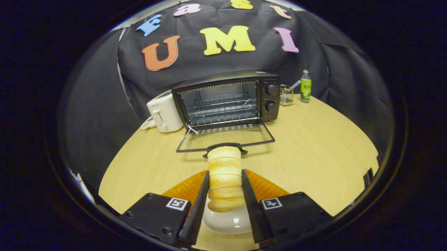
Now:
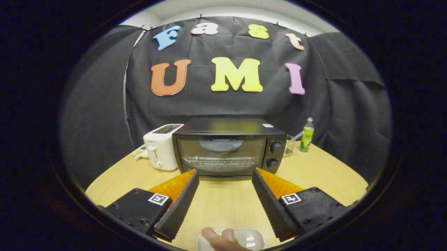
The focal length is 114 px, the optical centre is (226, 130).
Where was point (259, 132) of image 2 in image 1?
[251, 75]
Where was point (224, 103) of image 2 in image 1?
[219, 64]
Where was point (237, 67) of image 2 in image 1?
[226, 33]
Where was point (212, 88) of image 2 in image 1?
[205, 53]
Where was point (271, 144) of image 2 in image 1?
[265, 85]
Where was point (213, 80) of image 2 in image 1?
[204, 46]
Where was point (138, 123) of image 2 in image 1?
[140, 100]
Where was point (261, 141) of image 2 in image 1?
[255, 83]
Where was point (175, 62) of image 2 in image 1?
[164, 40]
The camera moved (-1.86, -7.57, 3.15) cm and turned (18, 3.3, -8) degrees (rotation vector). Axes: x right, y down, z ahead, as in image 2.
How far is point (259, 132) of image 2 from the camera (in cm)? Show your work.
In image 1: (251, 75)
Lens distortion: too large to triangulate
Depth ≈ 29.8 cm
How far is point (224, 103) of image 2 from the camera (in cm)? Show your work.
In image 1: (219, 64)
Lens distortion: too large to triangulate
Depth ≈ 70.6 cm
